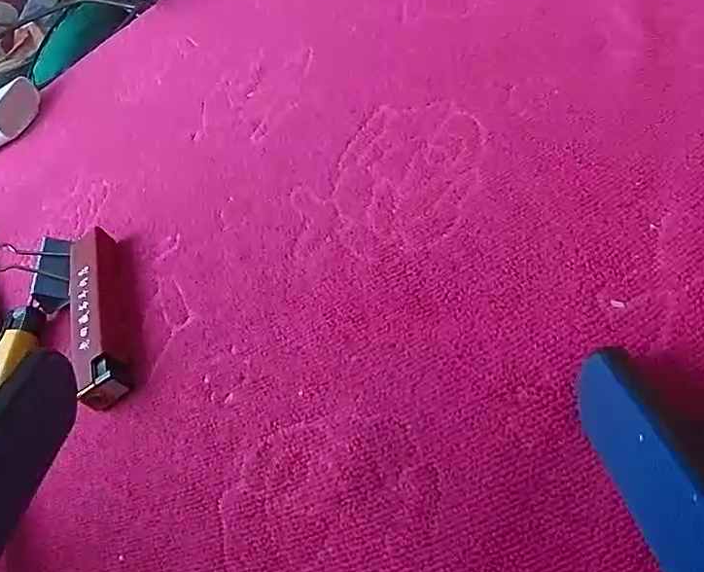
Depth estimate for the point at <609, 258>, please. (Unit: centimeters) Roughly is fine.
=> 13
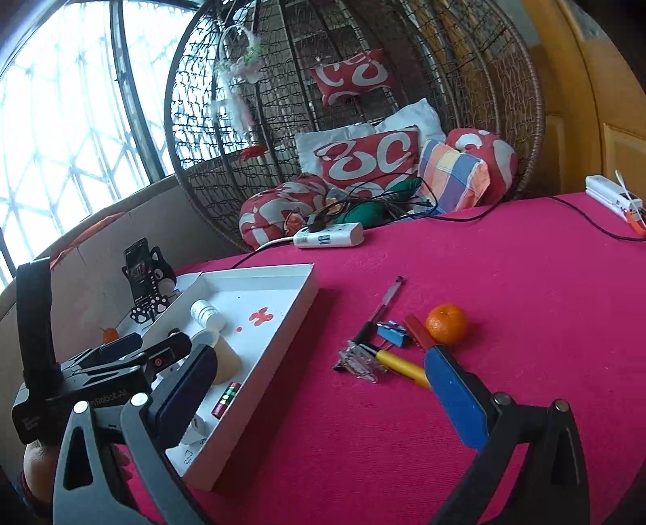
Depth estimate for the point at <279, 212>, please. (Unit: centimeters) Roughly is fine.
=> 57
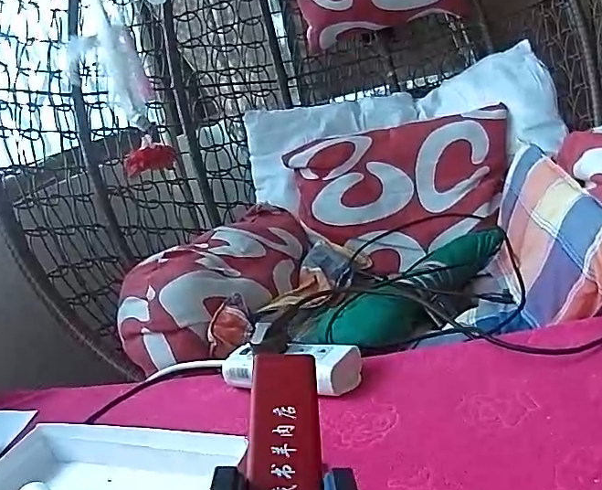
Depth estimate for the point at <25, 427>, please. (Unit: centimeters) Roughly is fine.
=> 57
